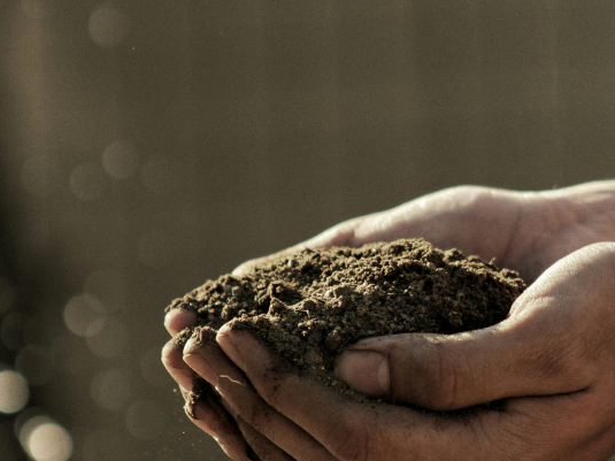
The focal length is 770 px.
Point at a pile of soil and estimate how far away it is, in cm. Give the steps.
Location: (353, 298)
Endpoints: (167, 308), (522, 281)
Apparent size = √((522 - 167)² + (308 - 281)²) = 356 px
Physical size ≈ 11.5 cm
Distance = focal length × physical size / apparent size = 770 × 11.5 / 356 = 24.9 cm
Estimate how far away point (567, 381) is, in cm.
23.2
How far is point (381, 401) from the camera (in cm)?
22.4
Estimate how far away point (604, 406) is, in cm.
23.9
